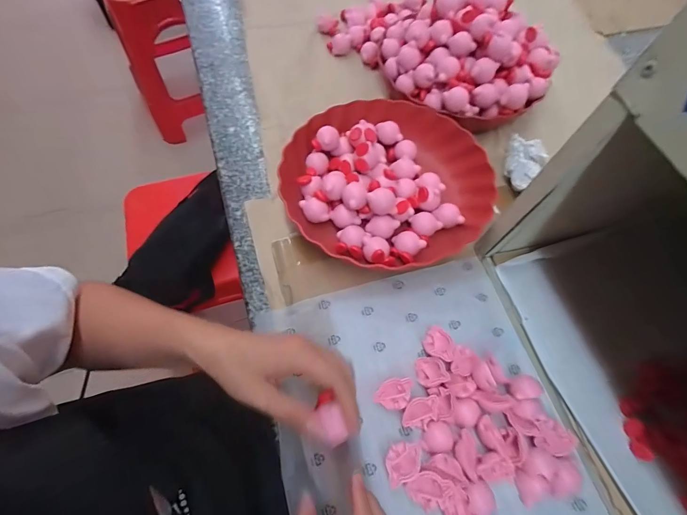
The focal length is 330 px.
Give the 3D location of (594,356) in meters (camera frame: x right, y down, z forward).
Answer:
(0.248, 0.098, 0.329)

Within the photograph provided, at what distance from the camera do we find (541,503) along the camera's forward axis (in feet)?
0.940

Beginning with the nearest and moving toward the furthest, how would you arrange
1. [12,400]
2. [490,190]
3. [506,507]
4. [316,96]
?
[12,400], [506,507], [490,190], [316,96]

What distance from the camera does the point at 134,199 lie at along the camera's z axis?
2.363 feet

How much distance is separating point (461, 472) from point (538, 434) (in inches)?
3.13

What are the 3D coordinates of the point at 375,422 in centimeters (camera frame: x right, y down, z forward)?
(2.9, 15.2, 30.5)

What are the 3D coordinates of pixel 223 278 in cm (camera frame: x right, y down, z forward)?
(-23.6, 4.2, 65.1)

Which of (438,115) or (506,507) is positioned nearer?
(506,507)

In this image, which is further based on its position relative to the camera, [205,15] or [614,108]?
[205,15]

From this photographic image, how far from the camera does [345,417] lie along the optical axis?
23.5cm

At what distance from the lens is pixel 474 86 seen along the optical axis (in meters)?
0.433

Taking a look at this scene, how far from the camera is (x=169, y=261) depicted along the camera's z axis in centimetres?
59.9

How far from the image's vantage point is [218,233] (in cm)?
60.4

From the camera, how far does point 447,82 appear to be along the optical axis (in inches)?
16.94

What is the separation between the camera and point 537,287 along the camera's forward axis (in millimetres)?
351

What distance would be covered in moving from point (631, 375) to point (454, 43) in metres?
0.431

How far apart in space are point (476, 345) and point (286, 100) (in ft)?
1.360

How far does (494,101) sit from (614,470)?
418mm

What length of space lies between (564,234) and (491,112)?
191 mm

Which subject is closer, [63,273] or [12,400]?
[12,400]

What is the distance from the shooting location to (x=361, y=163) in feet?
1.296

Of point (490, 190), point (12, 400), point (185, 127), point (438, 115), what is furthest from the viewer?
point (185, 127)

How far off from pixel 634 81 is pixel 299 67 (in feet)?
1.480
